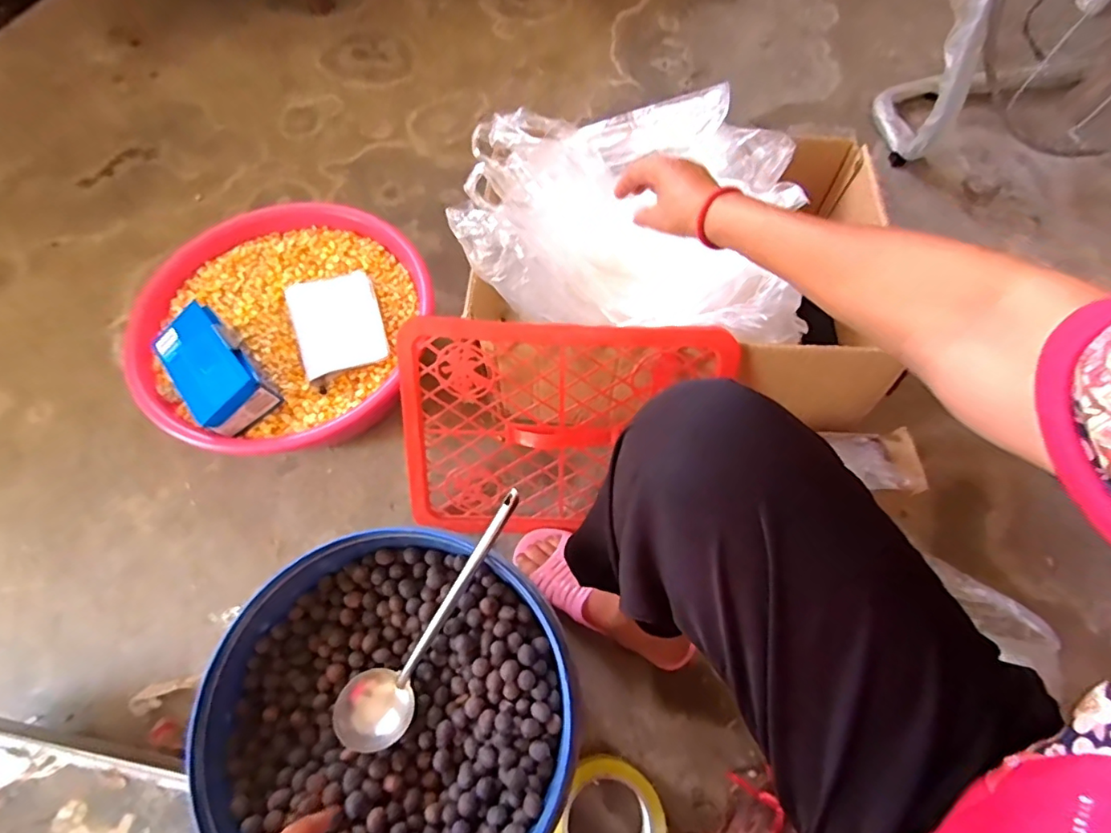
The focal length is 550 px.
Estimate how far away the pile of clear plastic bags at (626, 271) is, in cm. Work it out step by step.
Endpoints: (452, 207), (800, 207)
Physical size ≈ 39.2 cm
Size in pixels = 800 − 452 = 348 px
Depth = focal length × physical size ÷ size in pixels = 550 × 39.2 ÷ 348 = 62.0 cm
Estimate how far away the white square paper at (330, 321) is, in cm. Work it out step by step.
Endpoints: (291, 285), (318, 386)
Physical size ≈ 13.2 cm
Size in pixels = √((318 − 291)² + (386 − 285)²) = 105 px
Depth = focal length × physical size ÷ size in pixels = 550 × 13.2 ÷ 105 = 69.1 cm
